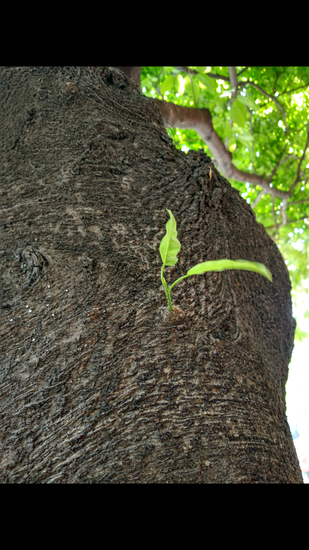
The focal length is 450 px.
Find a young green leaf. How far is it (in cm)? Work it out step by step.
Location: (230, 266)
Edges: (191, 267), (270, 272)
Size in the image = sqrt((270 - 191)^2 + (272 - 267)^2) = 79 px
Real size: about 6.8 cm
Depth = focal length * real size / size in the image = 450 * 6.8 / 79 = 38.7 cm
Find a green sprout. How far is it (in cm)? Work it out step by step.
Location: (199, 268)
Edges: (159, 251), (272, 278)
Size in the image = sqrt((272 - 159)^2 + (278 - 251)^2) = 116 px
Real size: about 11.3 cm
Depth = focal length * real size / size in the image = 450 * 11.3 / 116 = 43.8 cm
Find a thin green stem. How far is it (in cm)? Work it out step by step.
Location: (166, 288)
Edges: (162, 266), (171, 310)
Size in the image = sqrt((171 - 162)^2 + (310 - 266)^2) = 45 px
Real size: about 4.7 cm
Depth = focal length * real size / size in the image = 450 * 4.7 / 45 = 47.0 cm
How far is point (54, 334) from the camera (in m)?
0.493
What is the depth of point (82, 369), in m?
0.471
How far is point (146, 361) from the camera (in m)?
0.477
